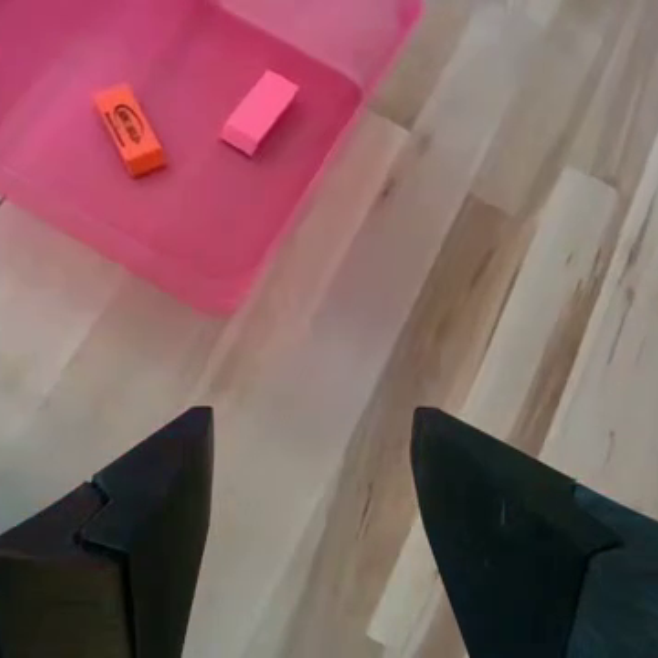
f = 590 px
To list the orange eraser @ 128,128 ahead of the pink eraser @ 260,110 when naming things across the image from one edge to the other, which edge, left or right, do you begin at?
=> left
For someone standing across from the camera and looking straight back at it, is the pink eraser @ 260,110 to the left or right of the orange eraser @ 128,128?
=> left
